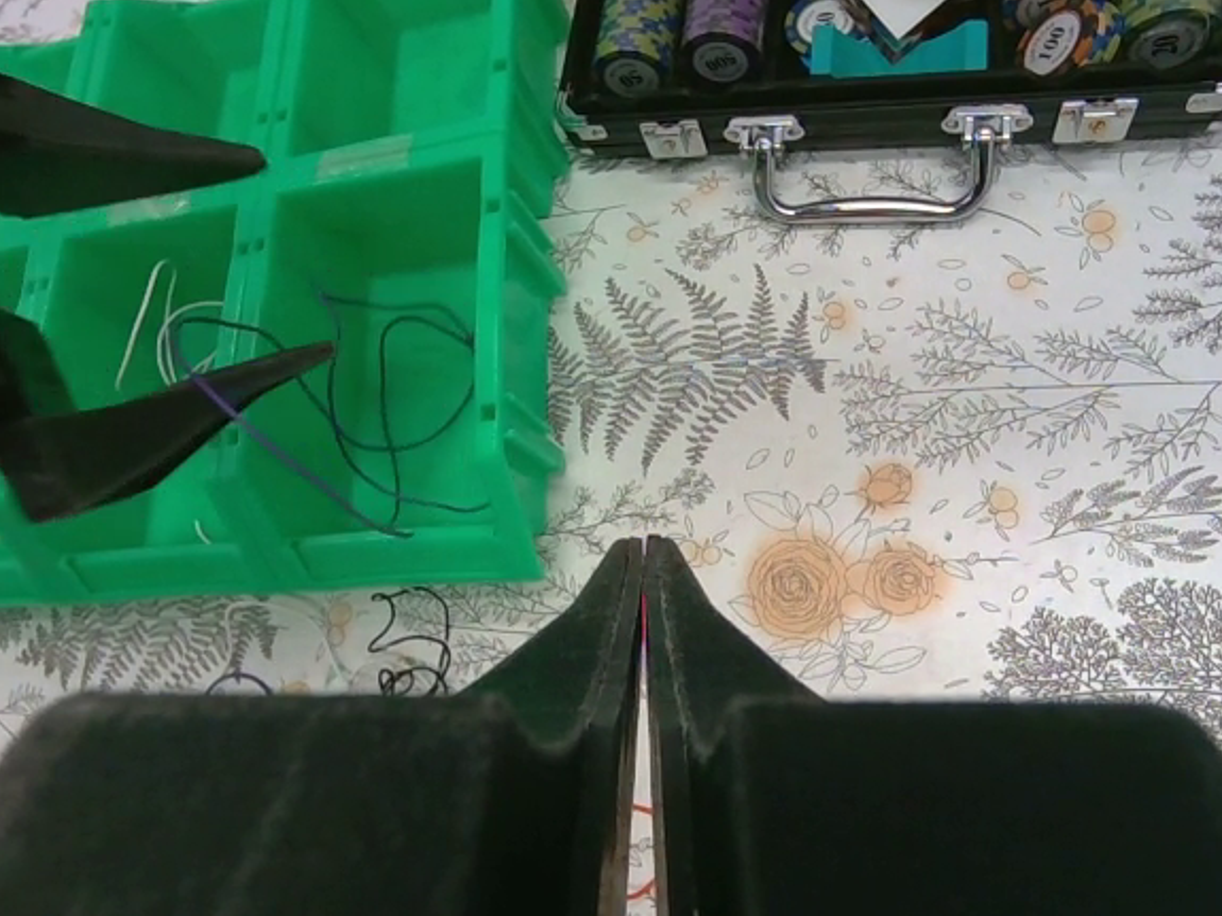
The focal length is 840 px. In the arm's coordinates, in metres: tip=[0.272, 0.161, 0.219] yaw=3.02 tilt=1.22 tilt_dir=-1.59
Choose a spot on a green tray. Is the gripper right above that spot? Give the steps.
Green tray: pixel (387, 81)
Spot straight below the gripper: (785, 659)
Offset right in the picture ≈ -0.209 m
Offset up in the picture ≈ 0.323 m
Picture right, in the arm's axes = (cos(yaw), sin(yaw)) = (cos(3.02), sin(3.02)) = (-0.993, 0.121)
Picture up, in the arm's axes = (-sin(yaw), cos(yaw)) = (-0.121, -0.993)
Move = offset right × picture right + offset up × picture up = -0.209 × (-0.993, 0.121) + 0.323 × (-0.121, -0.993) = (0.168, -0.346) m
Goal = tip + move = (0.272, 0.161) + (0.168, -0.346) = (0.440, -0.185) m
Length of the move = √(0.168² + (-0.346)²) = 0.385 m
Lined up (within 0.02 m)? 0.385 ≥ 0.02, so no
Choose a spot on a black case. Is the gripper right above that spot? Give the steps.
Black case: pixel (1121, 100)
Spot straight below the gripper: (785, 659)
Offset right in the picture ≈ 0.149 m
Offset up in the picture ≈ 0.211 m
Picture right, in the arm's axes = (cos(yaw), sin(yaw)) = (cos(3.02), sin(3.02)) = (-0.993, 0.121)
Picture up, in the arm's axes = (-sin(yaw), cos(yaw)) = (-0.121, -0.993)
Move = offset right × picture right + offset up × picture up = 0.149 × (-0.993, 0.121) + 0.211 × (-0.121, -0.993) = (-0.173, -0.191) m
Goal = tip + move = (0.272, 0.161) + (-0.173, -0.191) = (0.099, -0.030) m
Length of the move = √((-0.173)² + (-0.191)²) = 0.258 m
Lined up (within 0.02 m)? 0.258 ≥ 0.02, so no
